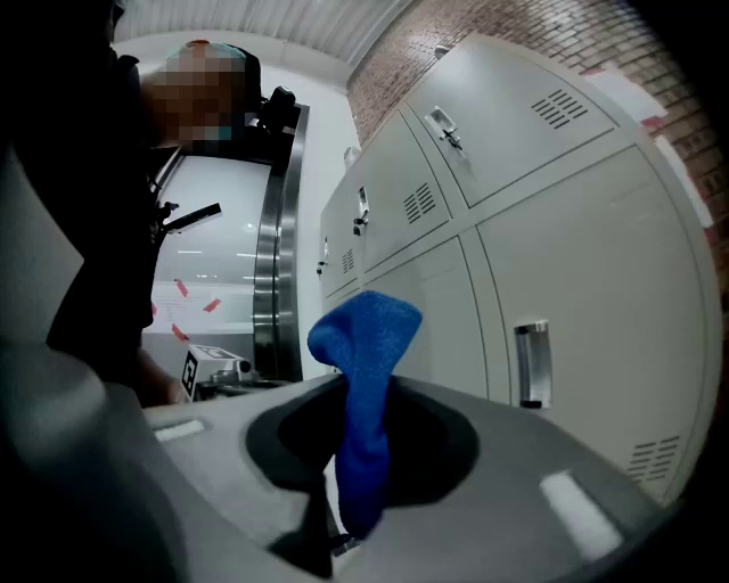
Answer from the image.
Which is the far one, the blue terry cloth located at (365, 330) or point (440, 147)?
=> point (440, 147)
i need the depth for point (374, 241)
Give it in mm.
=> approx. 428 millimetres
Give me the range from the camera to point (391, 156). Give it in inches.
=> approx. 14.9 inches
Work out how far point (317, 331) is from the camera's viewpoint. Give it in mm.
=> approx. 116 millimetres
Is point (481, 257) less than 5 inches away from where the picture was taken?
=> nope
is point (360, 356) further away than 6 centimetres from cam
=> yep
